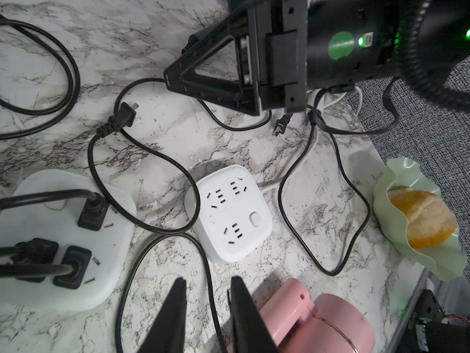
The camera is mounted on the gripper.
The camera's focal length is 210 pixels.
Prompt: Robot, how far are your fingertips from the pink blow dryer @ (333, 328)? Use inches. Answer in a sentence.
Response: From the fingertips, the distance to the pink blow dryer @ (333, 328) comes to 8.6in.

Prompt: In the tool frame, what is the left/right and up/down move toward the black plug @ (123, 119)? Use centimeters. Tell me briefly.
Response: You'd move 9.2cm left and 2.2cm up.

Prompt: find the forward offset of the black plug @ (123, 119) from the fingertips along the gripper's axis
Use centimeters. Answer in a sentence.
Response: Moving straight along its axis, the tool tip reaches the level of the black plug @ (123, 119) after 17.4cm.

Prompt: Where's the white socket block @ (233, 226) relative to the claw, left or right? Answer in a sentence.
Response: To center on the white socket block @ (233, 226), the arm must translate right.

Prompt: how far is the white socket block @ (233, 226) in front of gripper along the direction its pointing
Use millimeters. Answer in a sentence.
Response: Counting only the direction the gripper points, the white socket block @ (233, 226) is ahead of the jaw tips by 126mm.

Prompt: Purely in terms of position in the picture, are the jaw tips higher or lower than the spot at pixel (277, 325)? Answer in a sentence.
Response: The jaw tips are higher in the picture.

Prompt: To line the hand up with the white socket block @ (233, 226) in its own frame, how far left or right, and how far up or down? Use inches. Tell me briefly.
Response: It's 1.3in right and 3.1in down in the gripper's frame.

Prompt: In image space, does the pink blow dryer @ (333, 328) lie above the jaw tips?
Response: No.

